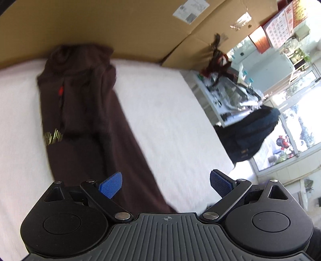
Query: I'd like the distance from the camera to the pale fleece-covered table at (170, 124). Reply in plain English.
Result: About 0.371 metres.
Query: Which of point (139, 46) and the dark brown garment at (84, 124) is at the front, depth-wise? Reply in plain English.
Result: Closer: the dark brown garment at (84, 124)
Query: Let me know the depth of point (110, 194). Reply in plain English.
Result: 0.107 metres.
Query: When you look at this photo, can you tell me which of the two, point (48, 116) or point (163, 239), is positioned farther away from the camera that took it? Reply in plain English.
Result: Point (48, 116) sits farther back.
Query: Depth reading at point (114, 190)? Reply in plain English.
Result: Depth: 0.115 metres.
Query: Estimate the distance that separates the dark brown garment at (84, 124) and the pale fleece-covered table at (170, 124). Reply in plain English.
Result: About 0.209 metres apart.
